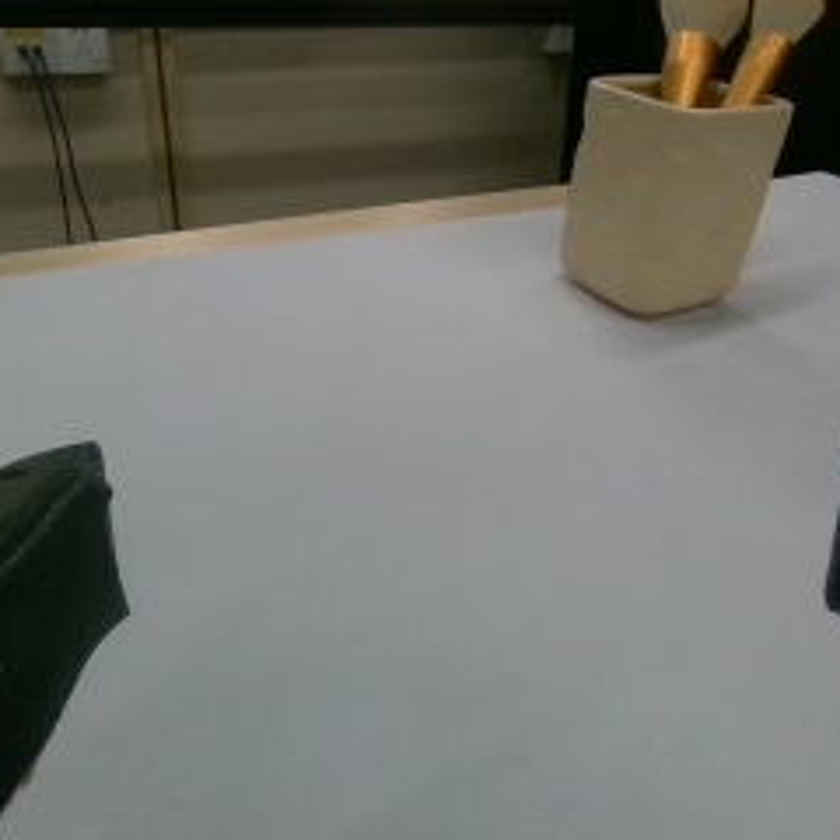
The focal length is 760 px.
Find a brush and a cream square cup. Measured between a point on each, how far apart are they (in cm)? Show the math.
Brush: pixel (778, 33), depth ≈ 37.3 cm
Cream square cup: pixel (670, 173), depth ≈ 36.2 cm
Offset in the image plane ≈ 9.4 cm
Depth offset = 37.3 − 36.2 = 1.1 cm
Distance = √(offset in the image plane² + depth offset²) = √(9.4² + 1.1²) = 9.5 cm
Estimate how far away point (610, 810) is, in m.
0.183
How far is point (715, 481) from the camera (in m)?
0.293
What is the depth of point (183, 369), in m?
0.340
